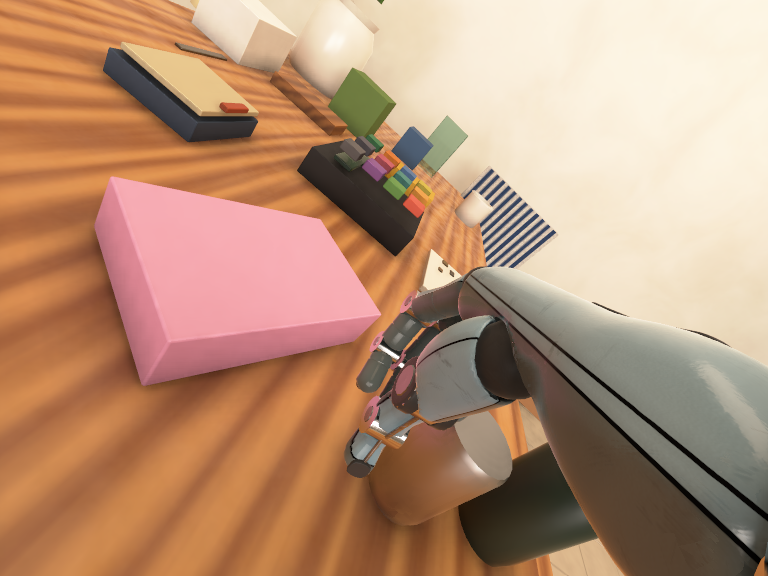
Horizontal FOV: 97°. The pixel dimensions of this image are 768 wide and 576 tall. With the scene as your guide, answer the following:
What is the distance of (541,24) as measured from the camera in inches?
57.99

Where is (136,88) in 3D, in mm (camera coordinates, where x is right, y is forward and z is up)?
(-288, 398, 232)

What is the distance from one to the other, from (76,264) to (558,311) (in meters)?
0.294

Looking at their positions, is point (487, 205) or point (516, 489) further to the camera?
point (487, 205)

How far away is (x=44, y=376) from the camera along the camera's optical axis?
184 millimetres

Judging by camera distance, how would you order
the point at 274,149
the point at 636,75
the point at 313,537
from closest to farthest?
the point at 313,537, the point at 274,149, the point at 636,75

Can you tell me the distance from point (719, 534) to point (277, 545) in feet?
0.743

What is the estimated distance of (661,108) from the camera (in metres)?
1.517

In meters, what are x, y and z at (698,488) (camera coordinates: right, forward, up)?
(0.041, 0.045, -0.026)

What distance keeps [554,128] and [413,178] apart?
133.0 centimetres

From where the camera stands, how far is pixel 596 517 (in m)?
0.059

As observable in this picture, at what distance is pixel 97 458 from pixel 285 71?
3.451 feet

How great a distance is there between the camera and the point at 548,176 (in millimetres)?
1725

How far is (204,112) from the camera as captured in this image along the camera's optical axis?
0.405 meters

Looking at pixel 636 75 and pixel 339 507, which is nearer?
pixel 339 507

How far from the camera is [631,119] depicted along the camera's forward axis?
155.5cm

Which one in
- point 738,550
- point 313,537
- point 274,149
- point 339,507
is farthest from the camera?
point 274,149

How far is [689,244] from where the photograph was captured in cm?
173.2

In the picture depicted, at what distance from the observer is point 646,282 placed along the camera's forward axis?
6.088 feet

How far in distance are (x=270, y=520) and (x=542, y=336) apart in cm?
21.0

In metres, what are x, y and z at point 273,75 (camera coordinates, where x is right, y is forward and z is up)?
(-0.254, 0.787, 0.489)

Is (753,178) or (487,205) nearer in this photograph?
(487,205)

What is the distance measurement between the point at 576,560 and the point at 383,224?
1999 mm
